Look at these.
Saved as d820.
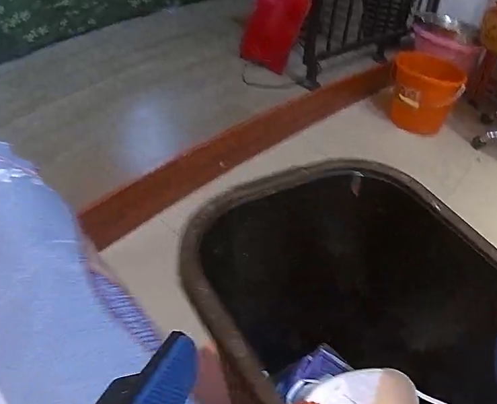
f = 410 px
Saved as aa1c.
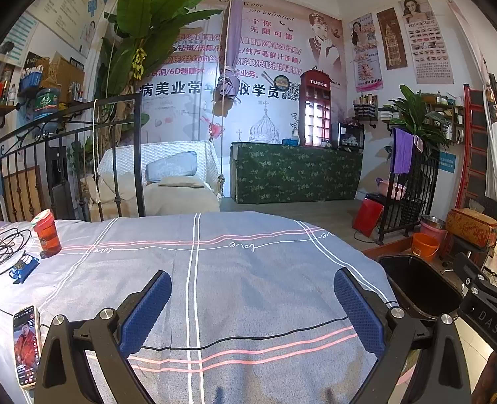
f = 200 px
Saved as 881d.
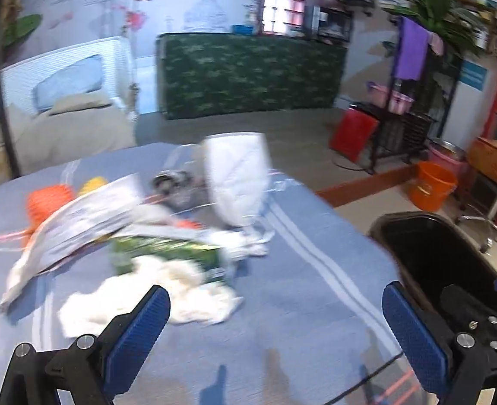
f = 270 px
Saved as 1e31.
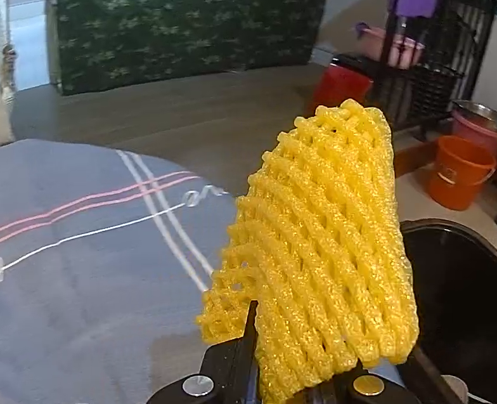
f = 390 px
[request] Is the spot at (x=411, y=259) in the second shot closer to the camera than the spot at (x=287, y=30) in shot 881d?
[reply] Yep.
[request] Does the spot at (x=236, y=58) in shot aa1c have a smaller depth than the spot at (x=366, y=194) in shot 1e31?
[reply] Nope.
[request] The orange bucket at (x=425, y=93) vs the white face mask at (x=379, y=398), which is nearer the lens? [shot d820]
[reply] The white face mask.
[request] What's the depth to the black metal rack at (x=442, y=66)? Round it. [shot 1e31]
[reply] About 73in.
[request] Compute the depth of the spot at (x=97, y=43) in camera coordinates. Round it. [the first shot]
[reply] About 73in.
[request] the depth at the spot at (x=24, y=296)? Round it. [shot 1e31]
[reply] About 10in.
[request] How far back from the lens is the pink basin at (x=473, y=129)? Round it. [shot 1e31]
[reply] About 65in.
